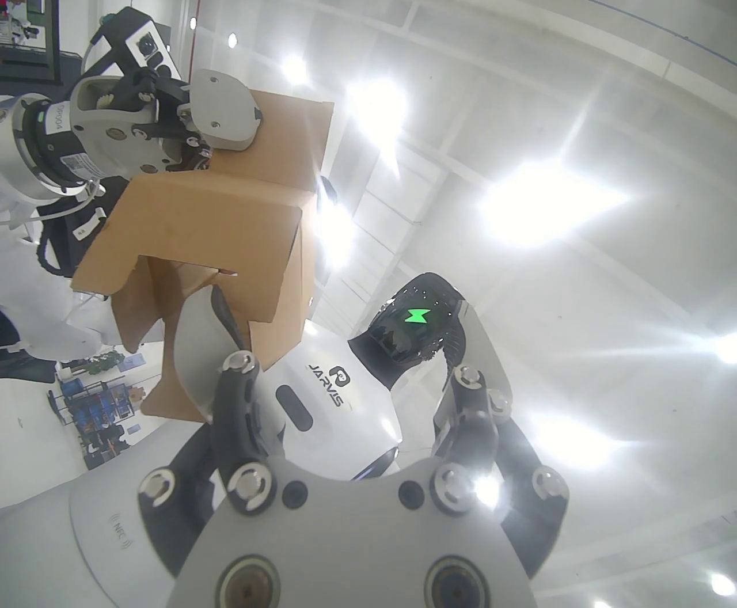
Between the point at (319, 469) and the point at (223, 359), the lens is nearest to the point at (223, 359).
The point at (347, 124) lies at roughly 490.2 cm from the camera.
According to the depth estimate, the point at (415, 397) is 483.4 cm from the camera.
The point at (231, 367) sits 8.9 cm from the camera.
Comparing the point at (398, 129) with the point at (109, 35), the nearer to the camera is the point at (109, 35).
